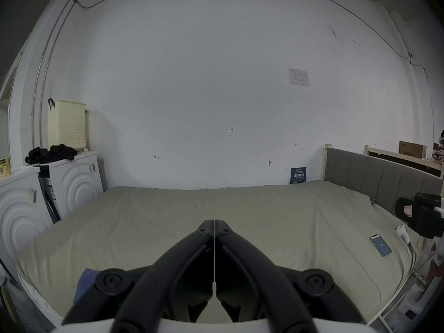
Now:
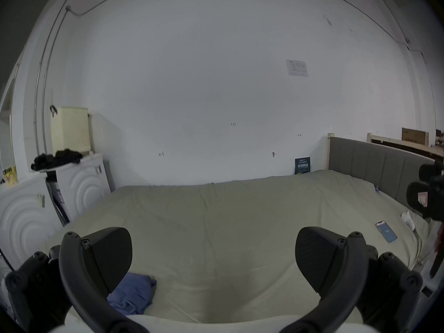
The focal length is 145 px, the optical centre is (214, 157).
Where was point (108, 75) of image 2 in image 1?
[108, 72]
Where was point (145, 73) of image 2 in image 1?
[145, 73]
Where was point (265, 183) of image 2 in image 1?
[259, 191]
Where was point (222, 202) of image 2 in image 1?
[215, 209]
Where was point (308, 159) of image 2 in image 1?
[304, 169]
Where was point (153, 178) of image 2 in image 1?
[146, 180]
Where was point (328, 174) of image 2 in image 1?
[323, 185]
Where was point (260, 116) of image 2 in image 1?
[258, 123]
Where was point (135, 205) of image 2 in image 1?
[127, 207]
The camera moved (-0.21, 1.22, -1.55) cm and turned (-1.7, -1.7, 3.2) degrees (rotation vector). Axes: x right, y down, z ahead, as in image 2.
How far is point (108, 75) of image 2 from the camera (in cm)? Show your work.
Match in image 1: (108, 72)
Lens distortion: too large to triangulate
Estimated depth ≈ 109.2 cm
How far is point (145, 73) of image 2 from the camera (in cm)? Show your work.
Match in image 1: (145, 73)
Lens distortion: too large to triangulate
Estimated depth ≈ 110.0 cm
